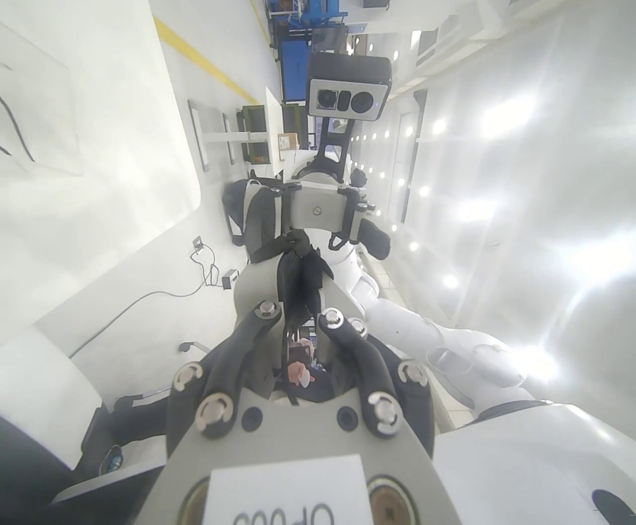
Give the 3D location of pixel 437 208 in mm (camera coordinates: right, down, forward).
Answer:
(3107, -1241, 5204)

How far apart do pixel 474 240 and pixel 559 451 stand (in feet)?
17.45

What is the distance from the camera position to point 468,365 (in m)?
0.42

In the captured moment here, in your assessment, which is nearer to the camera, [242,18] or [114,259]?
[114,259]

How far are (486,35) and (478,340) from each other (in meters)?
5.98

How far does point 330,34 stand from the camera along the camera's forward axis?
4.51 metres

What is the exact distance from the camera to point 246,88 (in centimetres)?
293.5

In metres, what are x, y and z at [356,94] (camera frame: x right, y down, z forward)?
(0.041, -0.134, 0.178)

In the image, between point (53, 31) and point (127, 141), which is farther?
point (127, 141)

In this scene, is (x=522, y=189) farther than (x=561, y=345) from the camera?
Yes

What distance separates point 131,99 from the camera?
12.44 inches

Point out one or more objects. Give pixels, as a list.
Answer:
- black strap (287, 342)

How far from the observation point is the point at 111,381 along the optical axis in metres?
1.01

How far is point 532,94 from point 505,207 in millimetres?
1760

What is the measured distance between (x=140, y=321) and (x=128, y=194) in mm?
1157

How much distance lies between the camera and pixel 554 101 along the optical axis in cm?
330.4

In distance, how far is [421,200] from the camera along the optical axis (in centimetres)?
565.5

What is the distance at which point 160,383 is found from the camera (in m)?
1.32
